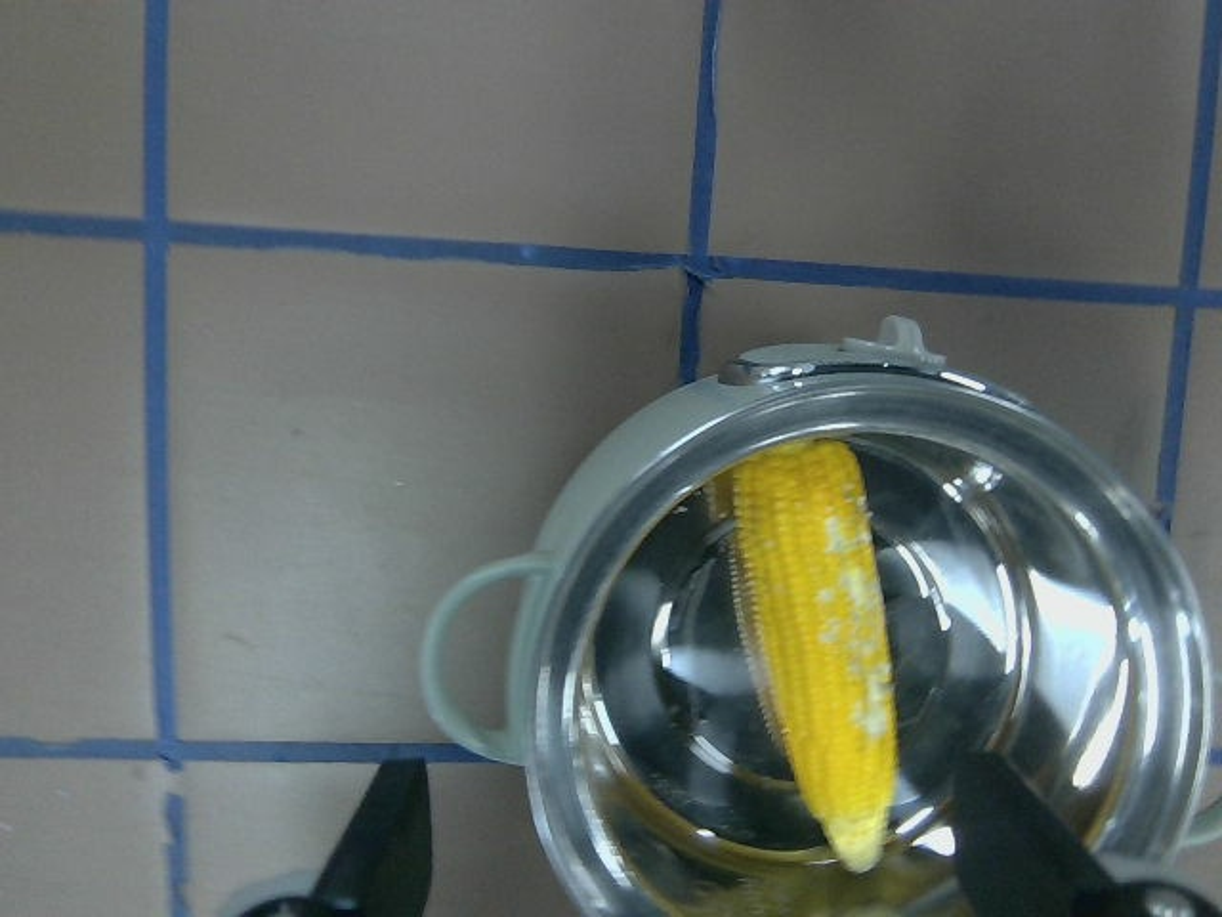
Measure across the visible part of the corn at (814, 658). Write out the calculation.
Actual span ≈ 5.7 cm
Opposite edges: (756, 668), (886, 646)
Apparent span = √((886 − 756)² + (668 − 646)²) = 132 px
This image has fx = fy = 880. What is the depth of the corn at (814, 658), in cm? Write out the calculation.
Depth = focal length × actual span / apparent span = 880 × 5.7 / 132 = 38.0 cm
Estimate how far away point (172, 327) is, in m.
0.421
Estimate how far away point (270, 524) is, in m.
0.435
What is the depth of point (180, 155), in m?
0.412
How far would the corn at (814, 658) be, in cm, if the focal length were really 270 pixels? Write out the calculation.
Depth = focal length × actual span / apparent span = 270 × 5.7 / 132 = 11.7 cm
